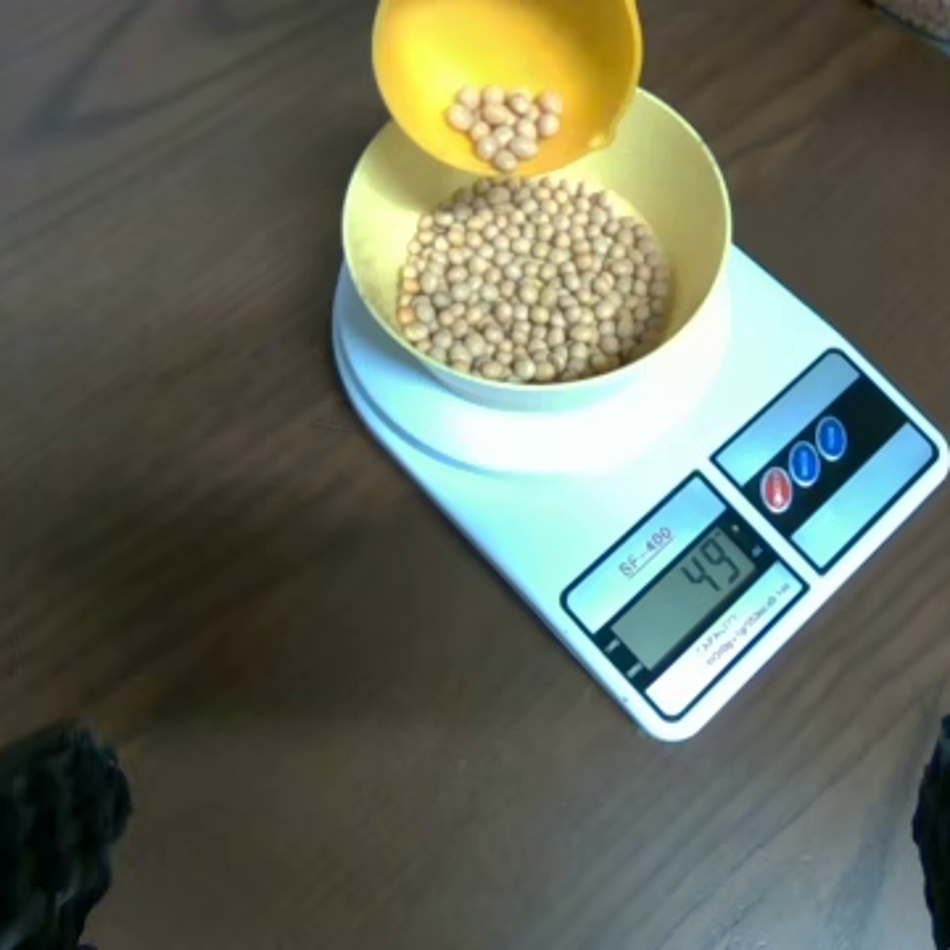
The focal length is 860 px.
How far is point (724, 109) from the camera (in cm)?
38.4
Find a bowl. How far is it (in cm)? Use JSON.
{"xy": [658, 170], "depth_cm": 29.0}
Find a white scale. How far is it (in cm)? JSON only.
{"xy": [674, 510], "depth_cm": 29.2}
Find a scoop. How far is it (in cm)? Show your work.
Position in the image: (515, 43)
Edges: (378, 87), (634, 87)
Size in the image = 634 - 378 = 256 px
True size ≈ 6.4 cm
Depth = focal length * true size / size in the image = 860 * 6.4 / 256 = 21.5 cm
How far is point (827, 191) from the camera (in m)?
0.367
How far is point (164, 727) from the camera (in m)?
0.286
